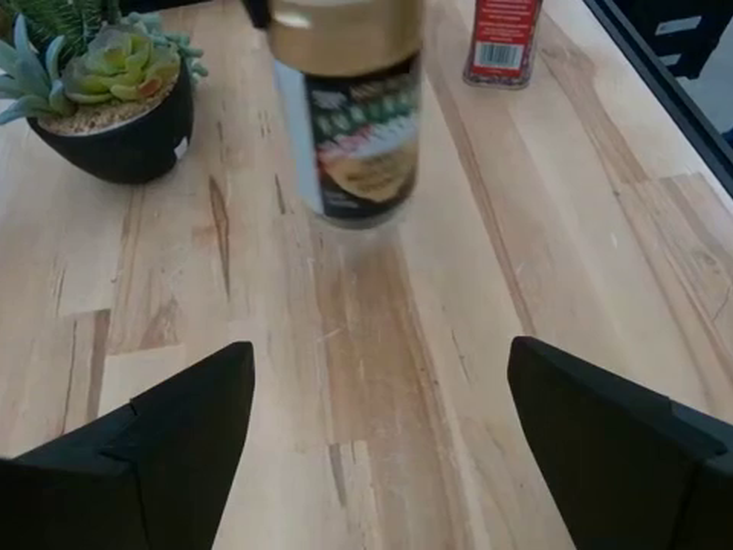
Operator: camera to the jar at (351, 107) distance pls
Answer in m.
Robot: 0.180
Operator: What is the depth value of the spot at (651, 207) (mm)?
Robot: 295
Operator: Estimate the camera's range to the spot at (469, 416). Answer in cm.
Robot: 23.5
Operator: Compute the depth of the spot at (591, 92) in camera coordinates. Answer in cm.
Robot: 35.2
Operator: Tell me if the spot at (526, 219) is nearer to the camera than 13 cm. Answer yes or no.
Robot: No.
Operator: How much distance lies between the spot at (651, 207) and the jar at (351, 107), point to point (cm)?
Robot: 20.7
